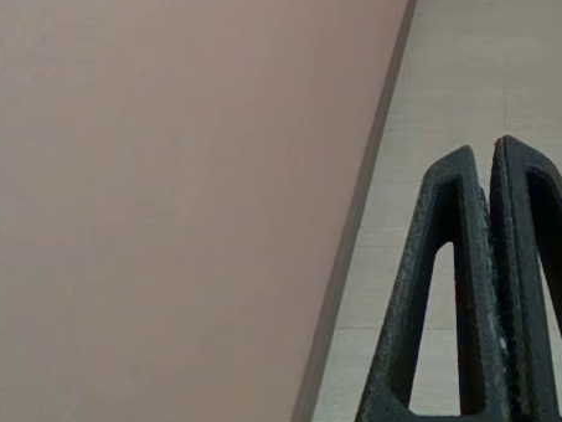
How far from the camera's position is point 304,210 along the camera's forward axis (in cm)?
108.6

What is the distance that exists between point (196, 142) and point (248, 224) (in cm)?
15.4

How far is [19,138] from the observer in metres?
0.480

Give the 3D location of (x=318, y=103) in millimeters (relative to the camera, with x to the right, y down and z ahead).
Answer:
(59, -152, 1158)

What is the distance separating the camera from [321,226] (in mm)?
1175

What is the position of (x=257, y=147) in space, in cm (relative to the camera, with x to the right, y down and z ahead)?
(-2.0, -6.9, 89.3)

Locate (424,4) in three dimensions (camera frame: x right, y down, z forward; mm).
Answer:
(425, -600, 2313)

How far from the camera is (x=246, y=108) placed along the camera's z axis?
2.815ft

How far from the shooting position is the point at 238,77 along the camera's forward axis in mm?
843

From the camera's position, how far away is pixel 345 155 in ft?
4.394

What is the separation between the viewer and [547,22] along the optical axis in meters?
2.080

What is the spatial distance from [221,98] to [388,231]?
25.18 inches

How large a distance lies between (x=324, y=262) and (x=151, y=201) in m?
0.556

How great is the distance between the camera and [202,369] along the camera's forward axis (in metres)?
0.734

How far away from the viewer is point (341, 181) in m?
1.292
